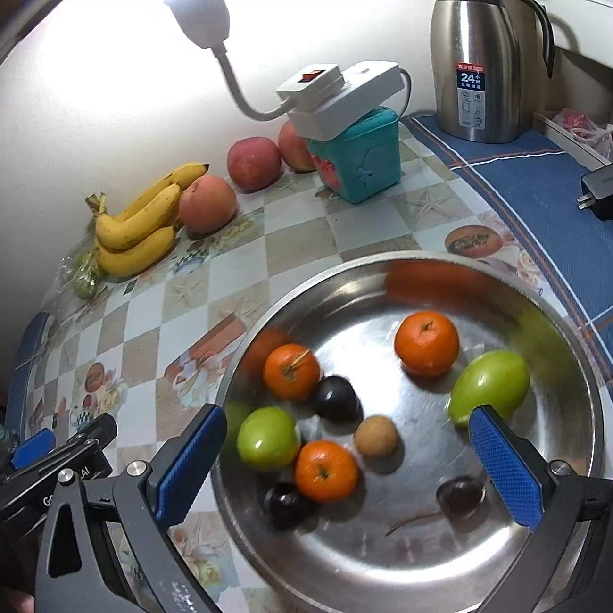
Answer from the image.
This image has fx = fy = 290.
How far from the camera would you say the small brown round fruit at <376, 437> is? 14.7 centimetres
I'd like to know the width of the small brown round fruit at <376, 437>. 2.5 centimetres
